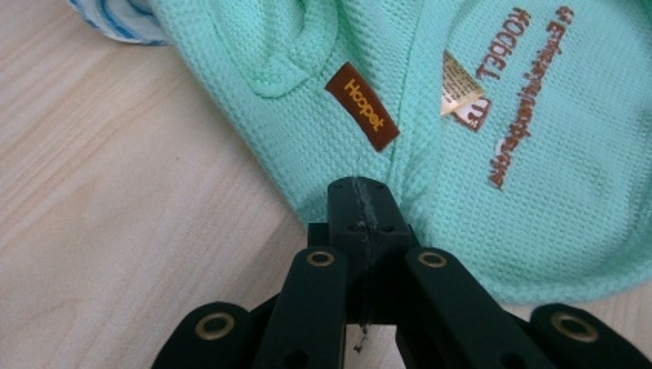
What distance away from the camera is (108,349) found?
97 mm

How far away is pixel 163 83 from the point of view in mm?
125

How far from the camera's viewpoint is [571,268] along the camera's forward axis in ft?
0.327

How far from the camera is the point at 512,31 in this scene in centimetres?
13.9

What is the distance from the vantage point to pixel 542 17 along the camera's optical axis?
148mm

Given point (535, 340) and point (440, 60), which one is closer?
point (535, 340)

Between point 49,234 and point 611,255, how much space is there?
0.584 ft

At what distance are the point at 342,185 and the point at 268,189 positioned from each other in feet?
0.091

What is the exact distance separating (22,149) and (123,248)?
52 mm

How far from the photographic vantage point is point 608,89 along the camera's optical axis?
0.134 m

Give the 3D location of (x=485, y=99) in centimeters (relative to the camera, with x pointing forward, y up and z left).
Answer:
(12.0, 3.1, -5.7)

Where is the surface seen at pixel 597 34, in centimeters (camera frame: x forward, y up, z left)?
(14.9, 6.8, -12.2)

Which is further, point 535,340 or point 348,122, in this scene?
point 348,122

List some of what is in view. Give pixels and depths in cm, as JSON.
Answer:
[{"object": "green cloth", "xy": [498, 116], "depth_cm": 11.8}, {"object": "brown label", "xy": [362, 106], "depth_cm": 10.6}]

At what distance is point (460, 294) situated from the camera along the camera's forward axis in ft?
0.198

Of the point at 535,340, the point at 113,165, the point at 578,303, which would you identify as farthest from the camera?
the point at 113,165

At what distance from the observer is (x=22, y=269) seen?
0.102 m

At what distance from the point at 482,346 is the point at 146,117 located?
0.405ft
